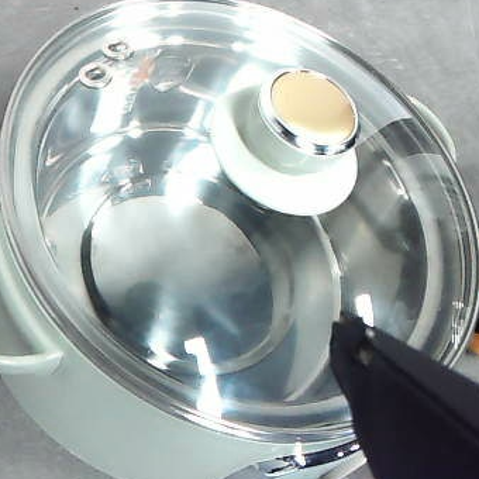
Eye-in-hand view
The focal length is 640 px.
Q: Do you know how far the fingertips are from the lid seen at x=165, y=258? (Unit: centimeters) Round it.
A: 27
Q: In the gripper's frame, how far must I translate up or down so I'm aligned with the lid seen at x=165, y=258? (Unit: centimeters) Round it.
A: 10 down
